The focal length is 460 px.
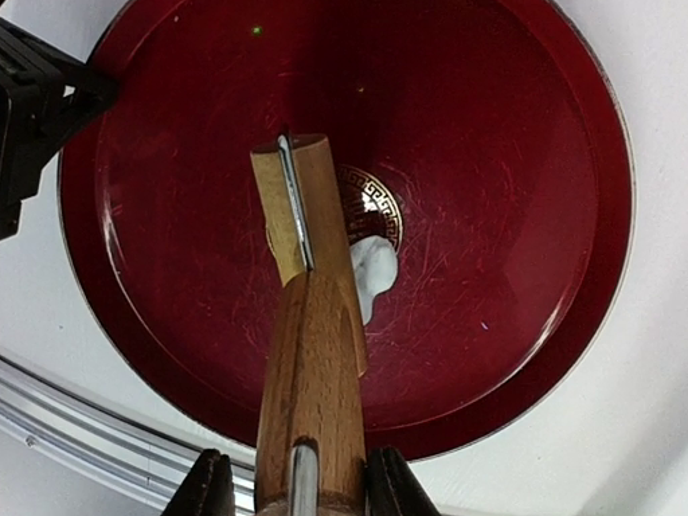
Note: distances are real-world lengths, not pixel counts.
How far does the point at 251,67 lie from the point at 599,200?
7.56 inches

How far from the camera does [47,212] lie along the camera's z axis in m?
0.258

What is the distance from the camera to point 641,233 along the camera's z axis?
8.84 inches

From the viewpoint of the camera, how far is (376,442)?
28.7 centimetres

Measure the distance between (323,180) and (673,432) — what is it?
1.083ft

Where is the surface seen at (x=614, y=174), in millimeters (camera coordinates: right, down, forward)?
(138, -40, 206)

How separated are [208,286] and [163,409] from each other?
0.121 metres

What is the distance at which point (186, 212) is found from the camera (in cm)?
24.7

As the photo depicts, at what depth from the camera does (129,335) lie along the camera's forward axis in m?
0.271

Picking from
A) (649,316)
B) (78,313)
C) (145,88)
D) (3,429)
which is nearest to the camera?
(145,88)

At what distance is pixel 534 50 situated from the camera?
7.68 inches

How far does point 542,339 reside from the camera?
25.5cm

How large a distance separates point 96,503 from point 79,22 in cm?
42.2

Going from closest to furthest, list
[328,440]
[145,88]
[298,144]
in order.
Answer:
[328,440] < [298,144] < [145,88]

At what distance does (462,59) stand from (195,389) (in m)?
0.251

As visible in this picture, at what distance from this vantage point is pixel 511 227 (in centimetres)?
23.1

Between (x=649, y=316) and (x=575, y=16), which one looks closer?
(x=575, y=16)

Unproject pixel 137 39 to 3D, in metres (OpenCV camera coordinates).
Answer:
(-0.106, -0.114, 0.206)

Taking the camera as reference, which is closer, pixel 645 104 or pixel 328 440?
pixel 328 440

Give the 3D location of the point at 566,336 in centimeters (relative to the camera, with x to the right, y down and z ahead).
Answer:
(12.8, 4.6, 24.5)

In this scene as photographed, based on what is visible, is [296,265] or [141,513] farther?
[141,513]

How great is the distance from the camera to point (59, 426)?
0.326 meters

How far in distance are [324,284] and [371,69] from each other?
4.49 inches
